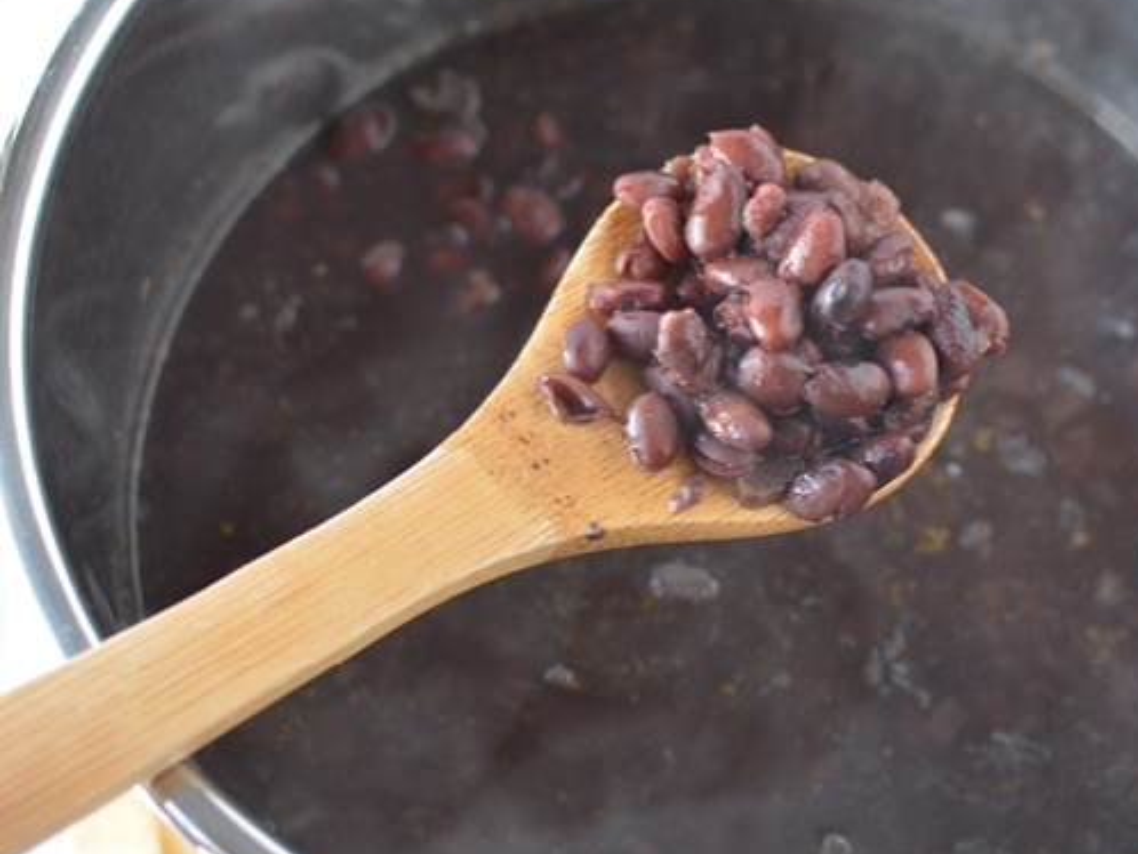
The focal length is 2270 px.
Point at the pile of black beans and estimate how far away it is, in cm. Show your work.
Position in the image: (773, 327)
Edges: (595, 286), (960, 387)
Size in the image = √((960 − 595)² + (387 − 286)²) = 379 px
Physical size ≈ 5.5 cm
Distance = focal length × physical size / size in the image = 2270 × 5.5 / 379 = 32.9 cm
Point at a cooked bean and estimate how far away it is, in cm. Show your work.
Position in the image: (716, 213)
Edges: (704, 261), (727, 165)
Size in the image = √((727 − 704)² + (261 − 165)²) = 99 px
Physical size ≈ 1.4 cm
Distance = focal length × physical size / size in the image = 2270 × 1.4 / 99 = 32.1 cm
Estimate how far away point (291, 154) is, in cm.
41.1
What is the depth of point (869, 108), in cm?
41.6
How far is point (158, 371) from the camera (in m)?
0.39
